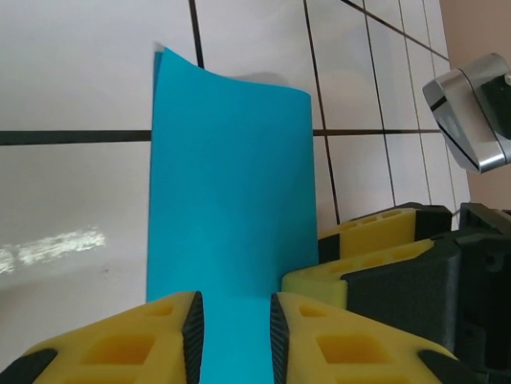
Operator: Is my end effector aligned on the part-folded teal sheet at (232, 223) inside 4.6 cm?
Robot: Yep.
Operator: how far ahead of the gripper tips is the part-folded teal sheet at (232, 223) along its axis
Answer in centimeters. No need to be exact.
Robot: 7 cm.
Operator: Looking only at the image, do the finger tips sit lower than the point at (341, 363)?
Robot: Nope.
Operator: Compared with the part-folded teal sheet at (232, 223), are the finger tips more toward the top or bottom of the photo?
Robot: Bottom.
